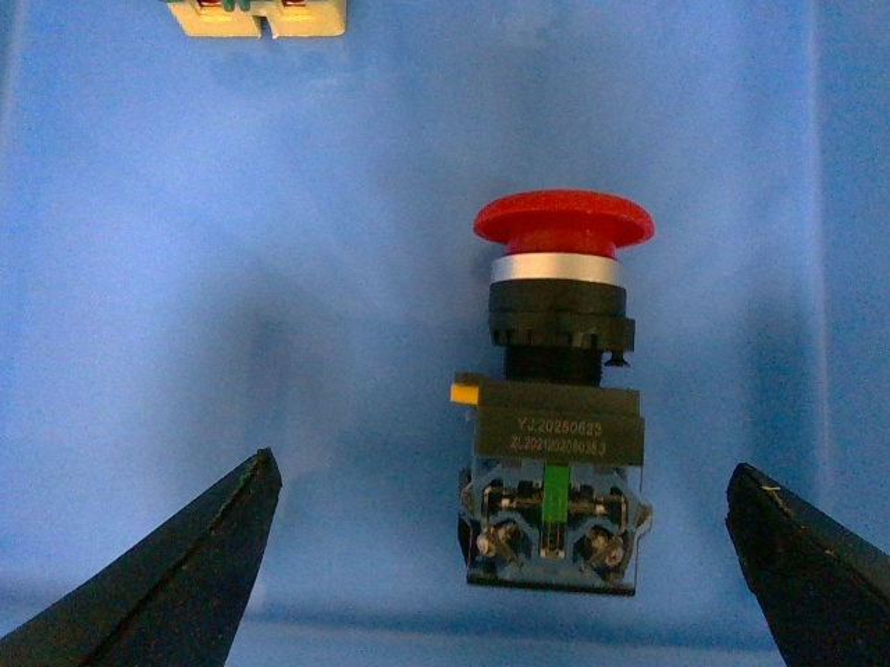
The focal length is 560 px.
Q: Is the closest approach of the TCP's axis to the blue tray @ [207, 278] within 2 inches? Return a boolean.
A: False
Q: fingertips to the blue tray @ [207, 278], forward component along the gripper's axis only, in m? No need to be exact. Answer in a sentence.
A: Along the gripper's pointing direction, the blue tray @ [207, 278] lies ahead of the fingertips by 0.05 meters.
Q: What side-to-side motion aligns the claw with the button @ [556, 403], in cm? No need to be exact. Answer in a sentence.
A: The sideways correction needed to align the end effector with the button @ [556, 403] is 1 centimeter right.
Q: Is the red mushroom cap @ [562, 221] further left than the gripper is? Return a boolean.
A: False
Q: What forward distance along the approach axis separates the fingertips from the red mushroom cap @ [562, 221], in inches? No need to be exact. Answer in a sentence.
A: For the fingertips to be even with the red mushroom cap @ [562, 221], the arm must advance 1 inch.
